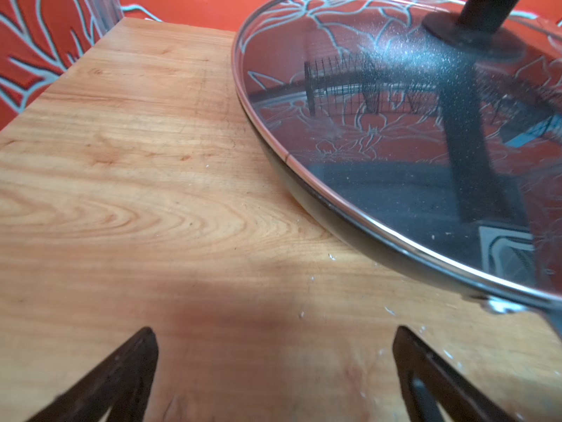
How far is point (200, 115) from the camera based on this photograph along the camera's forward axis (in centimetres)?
25.7

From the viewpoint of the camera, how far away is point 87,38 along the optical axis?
35.0cm

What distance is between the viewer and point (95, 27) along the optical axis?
359 mm

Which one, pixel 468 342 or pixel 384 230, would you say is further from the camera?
pixel 468 342

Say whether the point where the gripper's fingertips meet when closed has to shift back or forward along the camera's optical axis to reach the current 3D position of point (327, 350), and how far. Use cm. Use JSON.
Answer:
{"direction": "forward", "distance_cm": 5.4}

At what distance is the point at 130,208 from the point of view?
0.613ft

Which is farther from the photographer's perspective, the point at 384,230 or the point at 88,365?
the point at 88,365

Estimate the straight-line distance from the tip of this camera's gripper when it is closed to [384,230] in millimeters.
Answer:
61

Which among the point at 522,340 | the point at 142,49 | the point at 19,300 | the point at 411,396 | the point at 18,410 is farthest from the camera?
the point at 142,49

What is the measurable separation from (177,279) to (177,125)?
159 millimetres

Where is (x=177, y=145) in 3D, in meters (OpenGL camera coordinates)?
(-0.103, 0.061, -0.229)

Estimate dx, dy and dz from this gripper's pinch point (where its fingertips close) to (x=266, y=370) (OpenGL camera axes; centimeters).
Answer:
(-0.6, -4.0, -4.4)

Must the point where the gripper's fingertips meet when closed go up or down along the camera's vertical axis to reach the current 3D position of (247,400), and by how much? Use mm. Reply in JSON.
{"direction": "down", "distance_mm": 50}

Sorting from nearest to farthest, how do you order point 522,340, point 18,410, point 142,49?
point 18,410 → point 522,340 → point 142,49

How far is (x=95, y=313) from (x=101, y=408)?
103 mm

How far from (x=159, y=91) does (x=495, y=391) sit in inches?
15.06

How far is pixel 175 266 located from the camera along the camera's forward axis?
16.6cm

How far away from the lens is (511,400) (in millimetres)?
147

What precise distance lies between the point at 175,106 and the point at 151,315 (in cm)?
21.1

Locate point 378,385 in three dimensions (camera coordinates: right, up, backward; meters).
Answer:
(0.057, -0.096, -0.144)

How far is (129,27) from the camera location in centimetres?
35.8

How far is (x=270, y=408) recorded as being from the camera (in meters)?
0.132

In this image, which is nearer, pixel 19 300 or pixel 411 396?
pixel 411 396

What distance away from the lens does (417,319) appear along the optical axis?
0.165m

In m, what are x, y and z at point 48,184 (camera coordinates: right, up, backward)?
(-0.195, 0.021, -0.191)

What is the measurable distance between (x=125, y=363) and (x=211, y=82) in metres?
0.298

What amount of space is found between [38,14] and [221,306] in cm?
41.3
